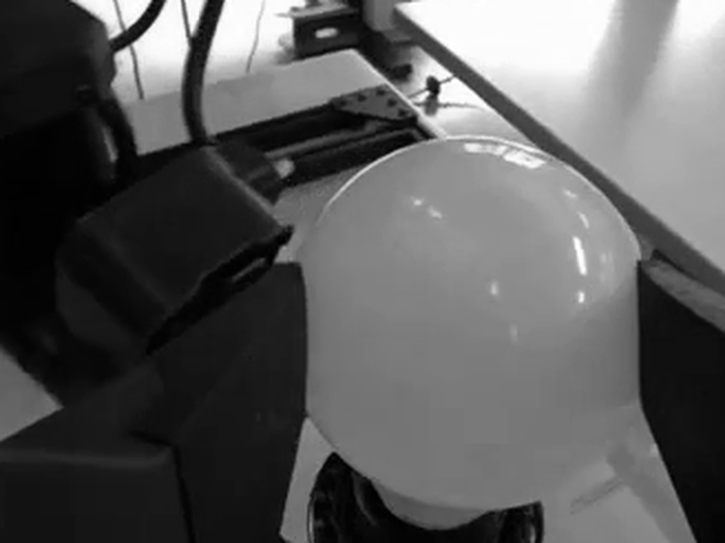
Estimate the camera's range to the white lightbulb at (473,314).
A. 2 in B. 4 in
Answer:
B
